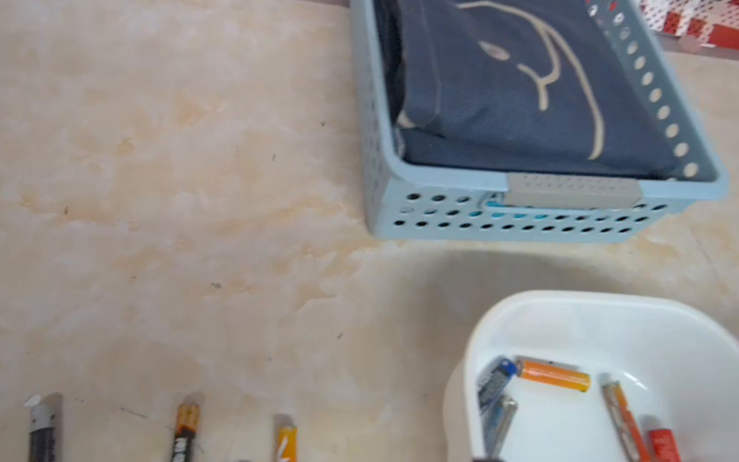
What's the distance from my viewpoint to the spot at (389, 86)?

26.4 cm.

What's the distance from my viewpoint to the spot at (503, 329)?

24.0 cm.

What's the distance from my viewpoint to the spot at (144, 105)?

31.5 cm.

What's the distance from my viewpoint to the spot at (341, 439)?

24.0 cm.

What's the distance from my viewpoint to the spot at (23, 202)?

26.5 cm.

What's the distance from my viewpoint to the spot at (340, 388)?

25.3 cm.

